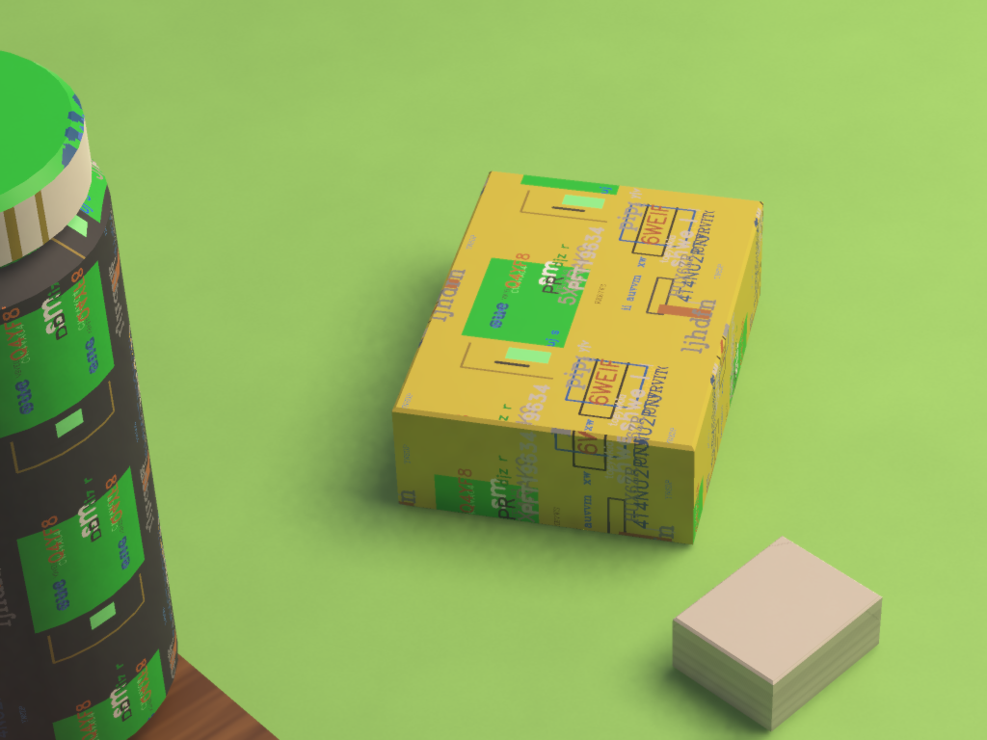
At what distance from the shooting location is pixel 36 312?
0.50 m

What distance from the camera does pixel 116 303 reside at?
0.52 m

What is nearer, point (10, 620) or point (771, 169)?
point (10, 620)

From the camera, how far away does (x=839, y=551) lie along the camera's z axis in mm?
619

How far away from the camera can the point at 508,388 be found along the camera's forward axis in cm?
62.0

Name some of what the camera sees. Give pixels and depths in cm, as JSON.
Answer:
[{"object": "block", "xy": [776, 632], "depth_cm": 57.9}]

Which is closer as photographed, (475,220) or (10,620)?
(10,620)

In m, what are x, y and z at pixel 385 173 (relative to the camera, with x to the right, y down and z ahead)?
(-0.028, -0.052, 0.735)

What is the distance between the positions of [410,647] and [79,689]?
0.257 feet

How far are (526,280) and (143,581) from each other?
5.34 inches

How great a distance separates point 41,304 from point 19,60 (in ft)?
0.17

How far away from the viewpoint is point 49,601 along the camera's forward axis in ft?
1.77

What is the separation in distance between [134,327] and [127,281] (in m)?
0.02

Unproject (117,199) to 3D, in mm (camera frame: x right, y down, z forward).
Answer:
(-98, -44, 730)

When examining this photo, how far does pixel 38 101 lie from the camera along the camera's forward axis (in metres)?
0.51

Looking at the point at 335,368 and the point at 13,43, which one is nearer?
the point at 335,368

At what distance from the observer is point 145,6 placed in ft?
2.63

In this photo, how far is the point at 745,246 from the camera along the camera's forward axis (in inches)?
25.88
